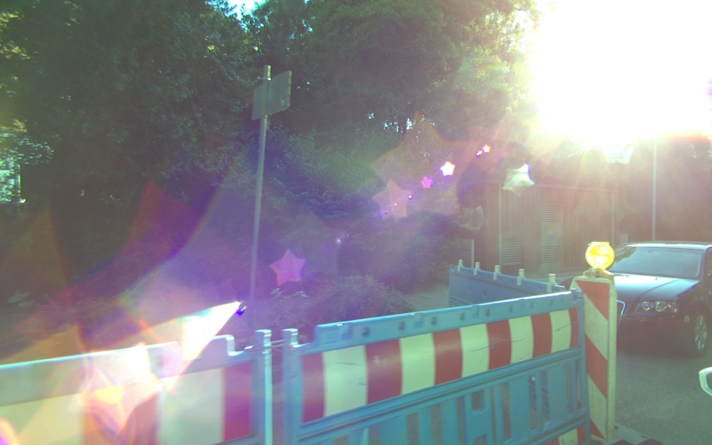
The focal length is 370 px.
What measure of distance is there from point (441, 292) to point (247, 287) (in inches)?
161

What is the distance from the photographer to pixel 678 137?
17.7 m

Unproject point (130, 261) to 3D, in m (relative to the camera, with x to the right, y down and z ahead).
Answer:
(-4.23, 0.70, 6.97)

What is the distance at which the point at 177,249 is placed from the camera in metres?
7.51

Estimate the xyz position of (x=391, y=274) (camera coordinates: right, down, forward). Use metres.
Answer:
(0.79, 1.13, 8.24)

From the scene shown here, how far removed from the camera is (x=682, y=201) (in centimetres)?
1668

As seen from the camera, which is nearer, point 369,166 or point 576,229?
point 369,166

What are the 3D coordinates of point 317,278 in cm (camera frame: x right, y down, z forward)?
(-84, 116, 801)

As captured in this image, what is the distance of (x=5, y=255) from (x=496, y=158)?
13733 mm

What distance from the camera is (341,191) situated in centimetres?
835

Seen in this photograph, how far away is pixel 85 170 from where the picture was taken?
18.8 feet

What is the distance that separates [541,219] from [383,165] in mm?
6846

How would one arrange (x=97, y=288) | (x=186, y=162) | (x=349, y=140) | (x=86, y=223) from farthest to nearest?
(x=349, y=140), (x=86, y=223), (x=97, y=288), (x=186, y=162)

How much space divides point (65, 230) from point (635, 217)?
2257 cm

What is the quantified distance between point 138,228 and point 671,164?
2126cm

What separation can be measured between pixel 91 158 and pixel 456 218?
7.91 meters

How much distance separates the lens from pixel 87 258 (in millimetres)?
6932

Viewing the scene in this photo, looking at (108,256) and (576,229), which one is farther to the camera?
(576,229)

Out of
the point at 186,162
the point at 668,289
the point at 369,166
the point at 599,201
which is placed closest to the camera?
the point at 668,289

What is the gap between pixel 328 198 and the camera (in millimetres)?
7956

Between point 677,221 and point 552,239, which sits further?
point 677,221

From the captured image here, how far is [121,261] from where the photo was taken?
6.92 metres

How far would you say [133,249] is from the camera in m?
6.84
